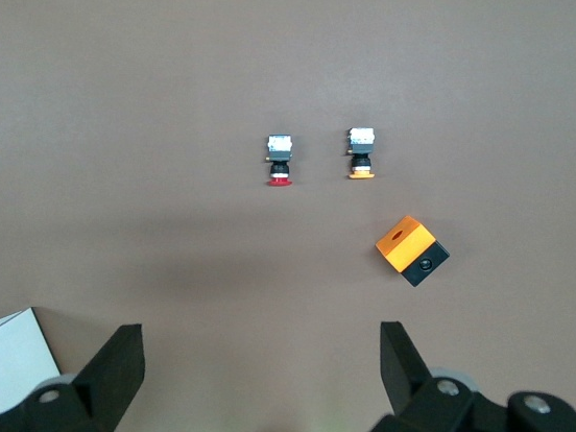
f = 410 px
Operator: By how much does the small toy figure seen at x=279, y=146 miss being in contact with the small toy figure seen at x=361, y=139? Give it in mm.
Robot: About 87 millimeters.
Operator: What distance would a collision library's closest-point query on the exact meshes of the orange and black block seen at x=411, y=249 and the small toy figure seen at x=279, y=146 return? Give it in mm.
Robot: About 162 millimeters.
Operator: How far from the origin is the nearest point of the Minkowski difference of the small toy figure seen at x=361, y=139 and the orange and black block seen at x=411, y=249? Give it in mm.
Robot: About 79 millimeters.
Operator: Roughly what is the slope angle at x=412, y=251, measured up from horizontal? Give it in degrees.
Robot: About 5 deg.
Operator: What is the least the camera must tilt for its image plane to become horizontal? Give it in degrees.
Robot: About 11 deg.
